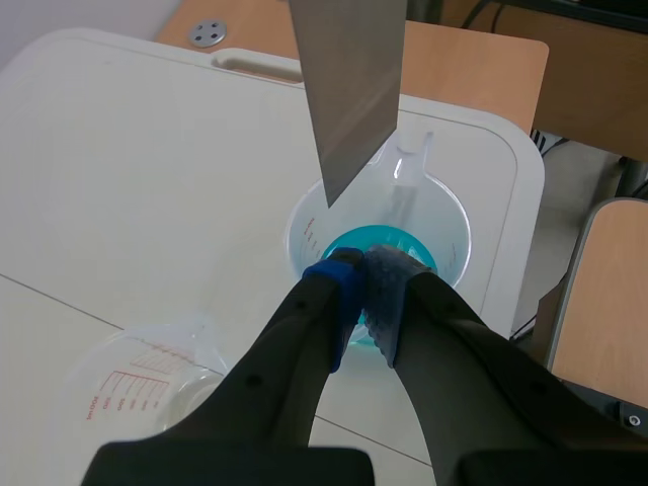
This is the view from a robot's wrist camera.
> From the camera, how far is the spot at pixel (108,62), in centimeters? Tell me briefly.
Roughly 41.8 cm from the viewpoint.
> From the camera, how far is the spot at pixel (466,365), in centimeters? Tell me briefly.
Roughly 7.7 cm from the viewpoint.
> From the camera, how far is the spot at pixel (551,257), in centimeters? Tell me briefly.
Roughly 124.2 cm from the viewpoint.
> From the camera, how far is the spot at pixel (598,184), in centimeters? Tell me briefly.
Roughly 131.8 cm from the viewpoint.
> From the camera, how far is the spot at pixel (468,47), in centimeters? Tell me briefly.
Roughly 70.0 cm from the viewpoint.
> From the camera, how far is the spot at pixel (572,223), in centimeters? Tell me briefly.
Roughly 127.9 cm from the viewpoint.
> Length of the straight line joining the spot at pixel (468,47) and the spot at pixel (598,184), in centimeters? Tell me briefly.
My estimate is 91.4 cm.
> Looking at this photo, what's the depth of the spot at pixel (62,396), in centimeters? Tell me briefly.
Approximately 26.8 cm.
